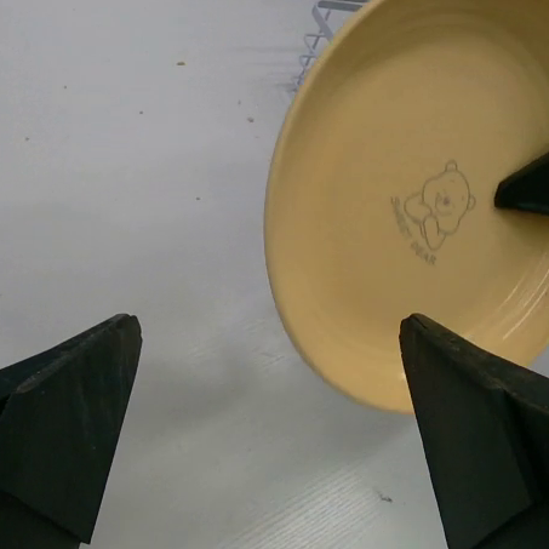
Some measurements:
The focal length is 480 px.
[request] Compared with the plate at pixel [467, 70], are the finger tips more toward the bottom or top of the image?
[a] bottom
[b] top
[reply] a
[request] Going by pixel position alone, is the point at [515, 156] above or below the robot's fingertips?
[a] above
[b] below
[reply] a
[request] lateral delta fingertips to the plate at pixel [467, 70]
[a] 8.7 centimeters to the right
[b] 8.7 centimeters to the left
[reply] a
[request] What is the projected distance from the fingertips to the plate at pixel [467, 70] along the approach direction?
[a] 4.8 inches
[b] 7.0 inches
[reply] a
